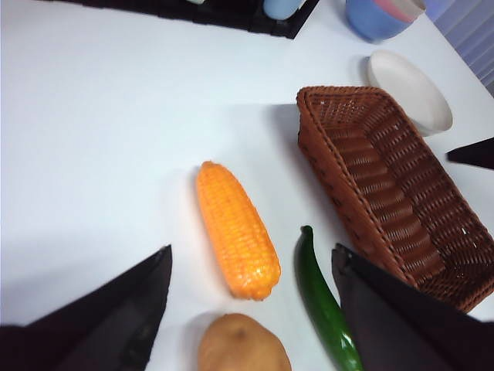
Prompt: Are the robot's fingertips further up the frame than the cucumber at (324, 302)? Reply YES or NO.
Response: YES.

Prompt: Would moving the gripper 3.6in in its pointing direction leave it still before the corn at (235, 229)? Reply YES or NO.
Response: YES.

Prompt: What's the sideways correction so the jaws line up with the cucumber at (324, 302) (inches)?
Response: Right: 2.5in.

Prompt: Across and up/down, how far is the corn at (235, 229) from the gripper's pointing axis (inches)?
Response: Left: 0.5in, then down: 2.3in.

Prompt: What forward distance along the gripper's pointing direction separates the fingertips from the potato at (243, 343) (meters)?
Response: 0.063m.

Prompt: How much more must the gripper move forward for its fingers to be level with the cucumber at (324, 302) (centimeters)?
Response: 14.1cm.

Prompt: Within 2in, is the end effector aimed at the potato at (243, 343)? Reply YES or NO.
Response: NO.

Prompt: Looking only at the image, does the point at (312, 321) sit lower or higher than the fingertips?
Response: Lower.

